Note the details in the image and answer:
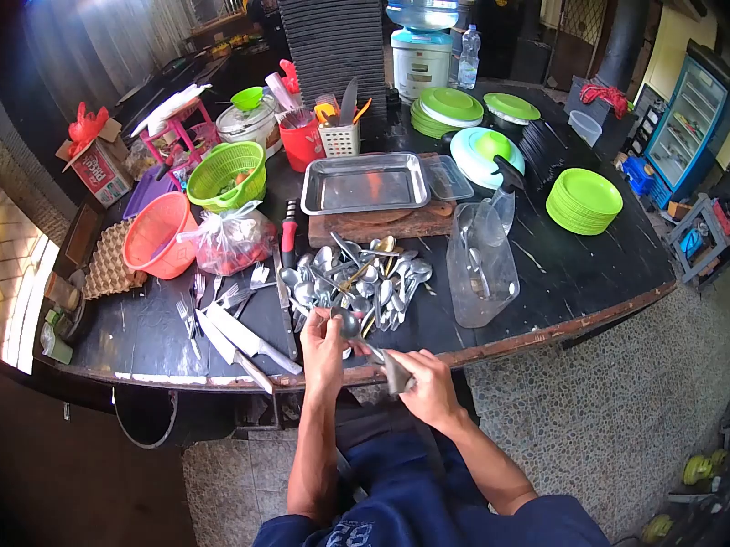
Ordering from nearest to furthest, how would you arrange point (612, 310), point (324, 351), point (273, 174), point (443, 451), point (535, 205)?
point (324, 351) → point (443, 451) → point (612, 310) → point (535, 205) → point (273, 174)

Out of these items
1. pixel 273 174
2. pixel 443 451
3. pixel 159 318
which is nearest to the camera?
pixel 443 451

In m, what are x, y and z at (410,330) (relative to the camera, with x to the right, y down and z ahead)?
(0.092, 0.117, 0.561)

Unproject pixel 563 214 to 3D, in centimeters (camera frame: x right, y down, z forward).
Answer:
(52.7, -15.5, 59.5)

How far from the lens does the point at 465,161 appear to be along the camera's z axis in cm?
72.9

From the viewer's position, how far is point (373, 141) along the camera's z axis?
0.87 m

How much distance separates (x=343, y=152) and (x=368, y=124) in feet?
0.49

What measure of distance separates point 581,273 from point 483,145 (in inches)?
17.70

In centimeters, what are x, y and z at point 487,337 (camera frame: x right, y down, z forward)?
(26.0, 13.6, 54.6)

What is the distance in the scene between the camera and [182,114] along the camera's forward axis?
0.59 m

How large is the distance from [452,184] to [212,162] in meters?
0.73

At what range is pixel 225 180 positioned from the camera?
771mm

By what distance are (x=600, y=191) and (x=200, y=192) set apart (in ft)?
3.81

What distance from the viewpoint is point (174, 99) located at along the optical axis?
53.9 cm

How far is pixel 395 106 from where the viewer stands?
936 mm

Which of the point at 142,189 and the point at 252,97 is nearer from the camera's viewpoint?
the point at 252,97

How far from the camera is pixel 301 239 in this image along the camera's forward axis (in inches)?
26.91

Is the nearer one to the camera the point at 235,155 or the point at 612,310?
the point at 612,310

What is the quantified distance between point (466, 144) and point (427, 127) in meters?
0.19

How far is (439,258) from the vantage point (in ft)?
2.08

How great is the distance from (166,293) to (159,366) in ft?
0.70

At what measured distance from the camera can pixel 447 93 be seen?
792 mm
